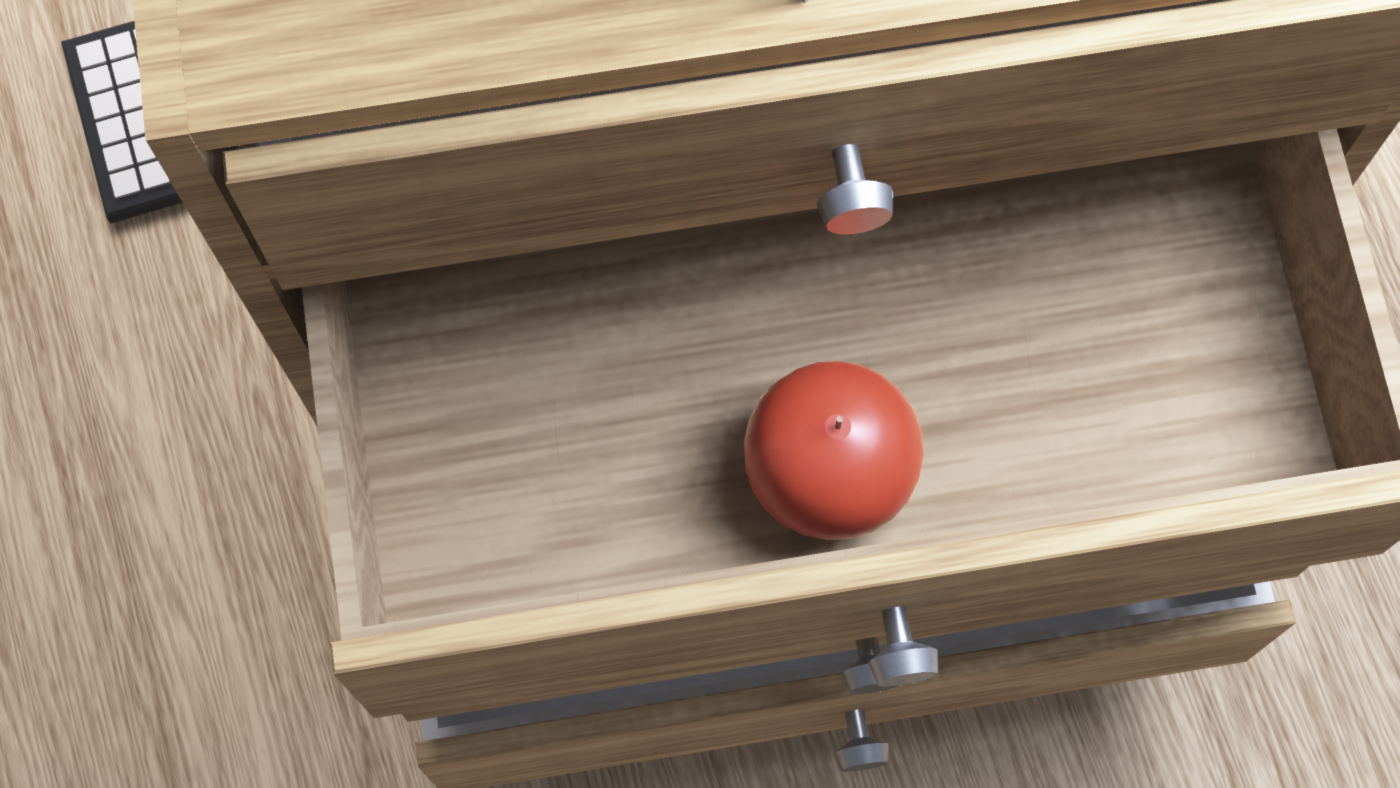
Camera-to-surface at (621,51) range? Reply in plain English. Approximately 71.1 cm.
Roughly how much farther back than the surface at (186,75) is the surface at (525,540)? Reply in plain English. 19.5 cm.
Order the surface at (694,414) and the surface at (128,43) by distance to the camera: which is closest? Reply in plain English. That would be the surface at (694,414).
